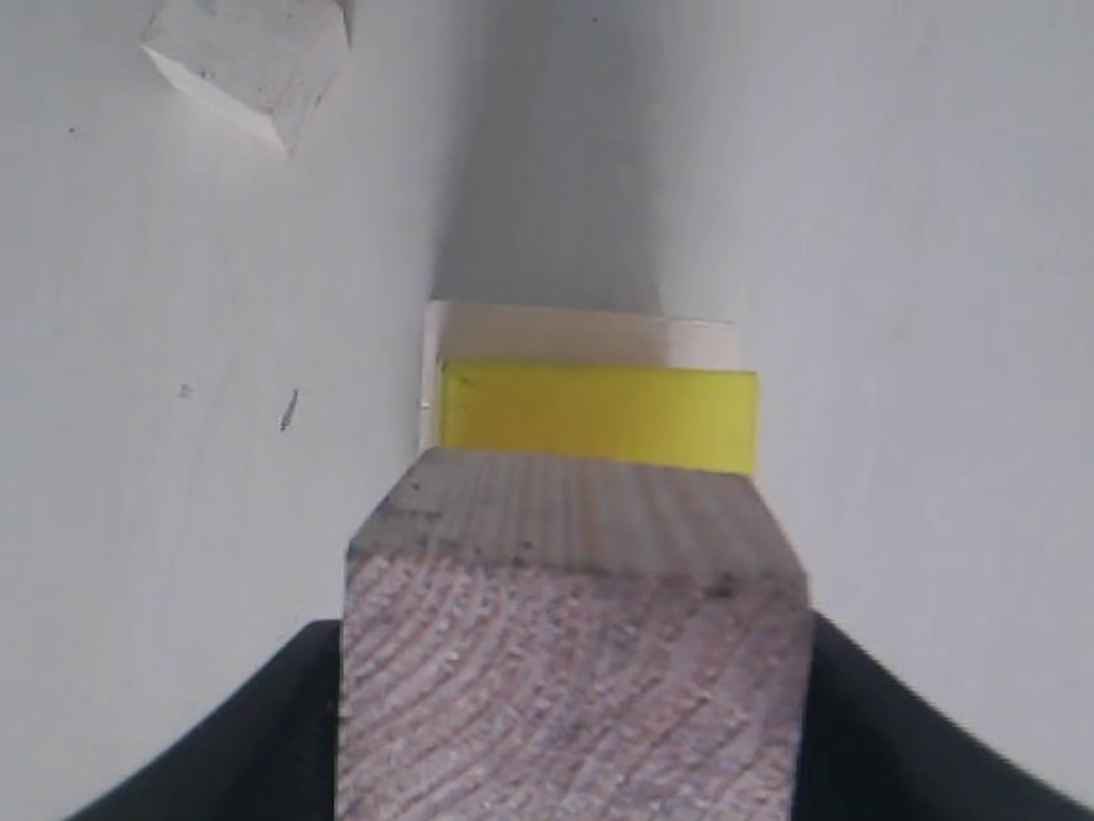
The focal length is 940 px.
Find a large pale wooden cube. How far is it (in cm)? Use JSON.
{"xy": [256, 62], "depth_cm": 26.7}
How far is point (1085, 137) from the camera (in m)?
0.347
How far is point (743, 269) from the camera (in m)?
0.327
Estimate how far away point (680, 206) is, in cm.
32.3
